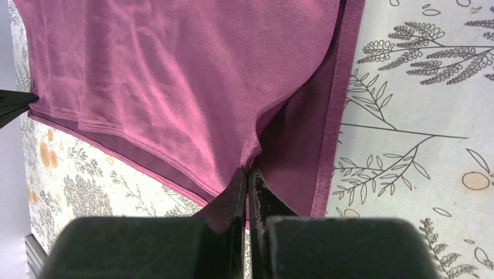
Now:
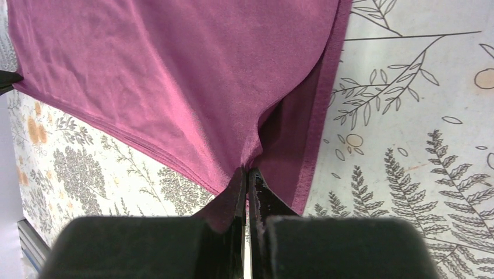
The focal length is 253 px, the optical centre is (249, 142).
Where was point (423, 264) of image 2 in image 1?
on the gripper
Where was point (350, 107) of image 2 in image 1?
[348, 185]
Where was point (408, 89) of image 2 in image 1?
[401, 177]
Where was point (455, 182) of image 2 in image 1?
[445, 268]
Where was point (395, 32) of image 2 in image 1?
[390, 125]
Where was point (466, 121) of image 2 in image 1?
[455, 215]
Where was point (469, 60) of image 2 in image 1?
[457, 162]
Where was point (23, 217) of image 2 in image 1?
[31, 233]
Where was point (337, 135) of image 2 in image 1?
[335, 208]
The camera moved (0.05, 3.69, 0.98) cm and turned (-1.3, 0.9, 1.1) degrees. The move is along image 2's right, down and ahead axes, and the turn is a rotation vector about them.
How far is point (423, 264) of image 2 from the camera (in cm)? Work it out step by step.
Match in image 1: it moves with the camera, so can't triangulate
Depth ≈ 2.9 cm
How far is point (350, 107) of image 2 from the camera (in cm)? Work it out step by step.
Match in image 1: (348, 185)
Lens distortion: small
Without the rotation = (348, 185) rotated by (1.3, -0.9, -1.1) degrees = (344, 177)
Shift in y = 177 − 107 = 70 px
Pixels from centre = 177 − 142 = 35 px
Depth = (focal length × move down − pixels from centre × move ahead) ÷ shift = (253 × 3.69 − 35 × 0.98) ÷ 70 = (933.57 − 34.3) ÷ 70 = 899.27 ÷ 70 = 12.8 cm
